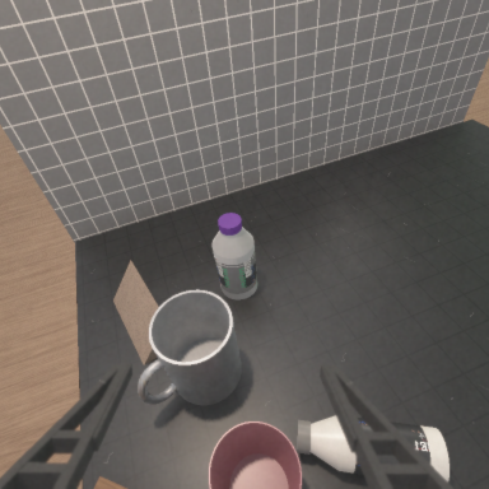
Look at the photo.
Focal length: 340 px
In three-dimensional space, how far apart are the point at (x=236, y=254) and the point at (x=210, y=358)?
150 mm
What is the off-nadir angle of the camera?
45°
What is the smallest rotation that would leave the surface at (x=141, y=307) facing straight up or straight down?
50°
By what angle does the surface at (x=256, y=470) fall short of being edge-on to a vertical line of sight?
90°
